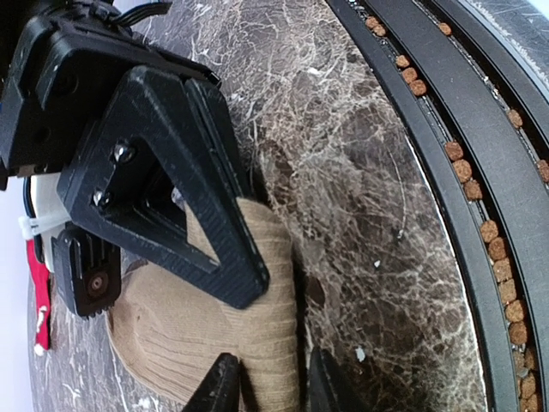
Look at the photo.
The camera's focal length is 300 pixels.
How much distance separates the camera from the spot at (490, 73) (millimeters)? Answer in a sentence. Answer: Along the camera's viewing axis, the spot at (490, 73) is 91 millimeters out.
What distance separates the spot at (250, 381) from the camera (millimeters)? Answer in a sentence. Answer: The camera sees the spot at (250, 381) at a depth of 91 millimeters.
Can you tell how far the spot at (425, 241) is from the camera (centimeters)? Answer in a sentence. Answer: The spot at (425, 241) has a depth from the camera of 9.2 centimeters.
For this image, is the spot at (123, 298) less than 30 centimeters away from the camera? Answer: yep
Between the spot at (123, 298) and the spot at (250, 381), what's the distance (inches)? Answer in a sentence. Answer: A straight line from the spot at (123, 298) to the spot at (250, 381) would be 5.1 inches long.
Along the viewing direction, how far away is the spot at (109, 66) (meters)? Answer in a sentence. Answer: The spot at (109, 66) is at a depth of 0.071 meters.
